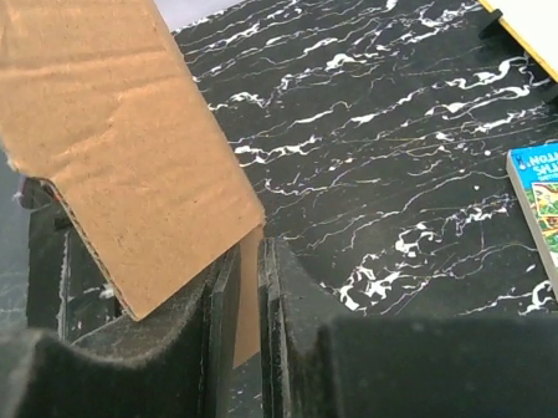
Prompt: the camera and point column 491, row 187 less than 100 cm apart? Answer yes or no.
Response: yes

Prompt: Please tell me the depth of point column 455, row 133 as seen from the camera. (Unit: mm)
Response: Roughly 563 mm.

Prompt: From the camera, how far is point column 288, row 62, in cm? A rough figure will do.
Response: It's roughly 72 cm from the lens.

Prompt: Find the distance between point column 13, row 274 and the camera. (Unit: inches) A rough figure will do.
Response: 25 in.

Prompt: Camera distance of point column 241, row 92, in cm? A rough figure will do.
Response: That's 71 cm.

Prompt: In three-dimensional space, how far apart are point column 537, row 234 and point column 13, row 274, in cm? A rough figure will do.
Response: About 62 cm, straight-line.

